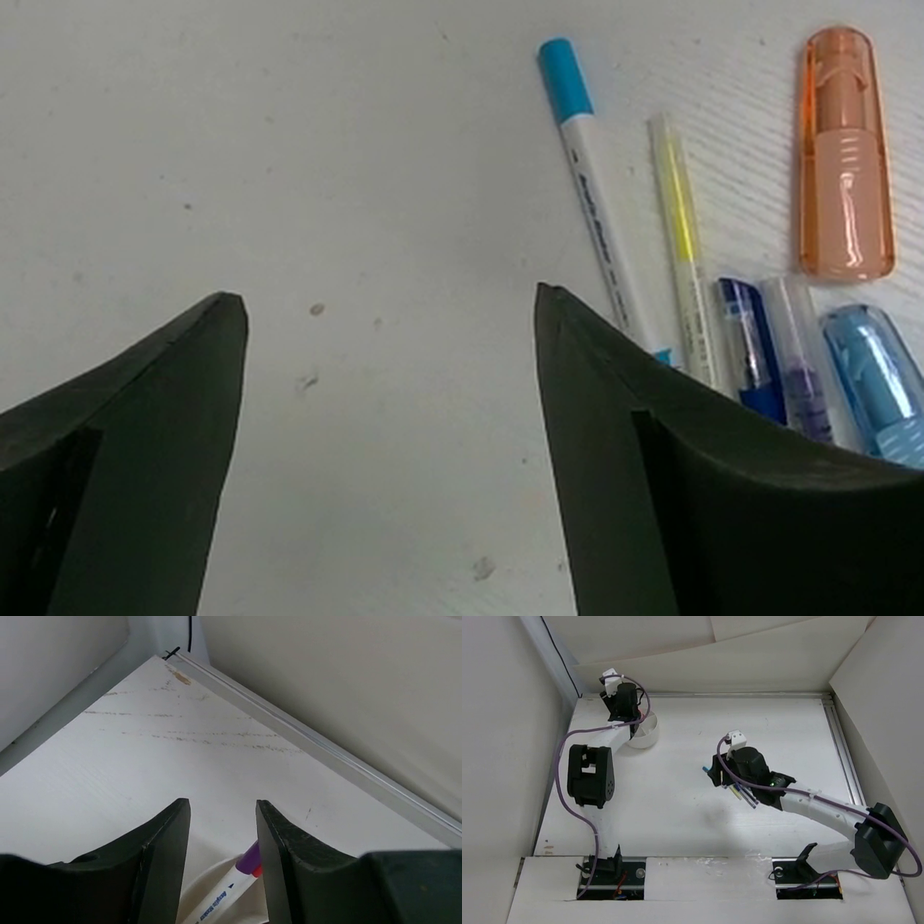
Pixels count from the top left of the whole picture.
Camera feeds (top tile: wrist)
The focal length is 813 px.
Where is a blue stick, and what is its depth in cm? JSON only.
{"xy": [890, 391], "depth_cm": 24.5}
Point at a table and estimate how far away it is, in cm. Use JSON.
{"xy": [168, 13], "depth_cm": 34.4}
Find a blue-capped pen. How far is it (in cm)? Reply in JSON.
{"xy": [589, 166], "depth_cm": 28.3}
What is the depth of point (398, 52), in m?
0.316
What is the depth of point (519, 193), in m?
0.295
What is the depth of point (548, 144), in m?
0.296
